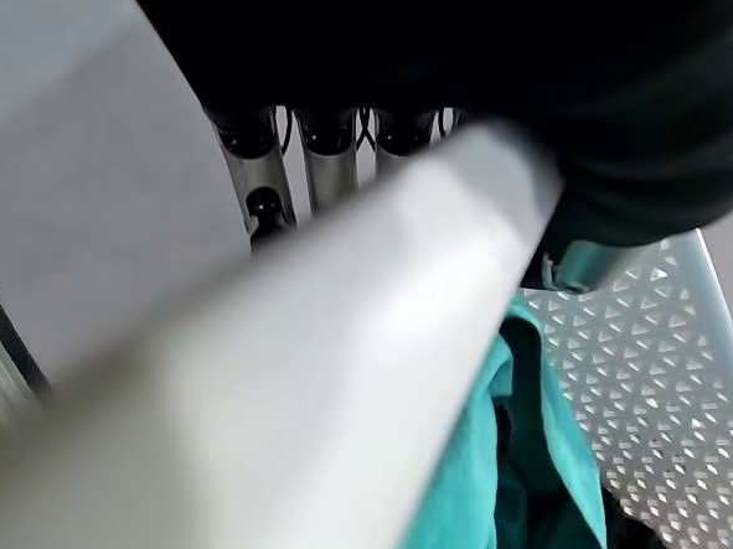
Which one is deeper in the image, the point at 380,420 or the point at 628,331?
=> the point at 628,331
What's the camera depth reading for the point at 423,262?
=> 2.6 inches
The point at 666,532 or the point at 454,139, which one's closer?
=> the point at 454,139
How far into the scene is the point at 382,347, counting from the camera?
=> 2.3 inches
What distance is the point at 533,275 from the camera at?
=> 4.5 inches
What's the spatial distance between the point at 380,420 and the point at 628,331?
=> 8.7 inches
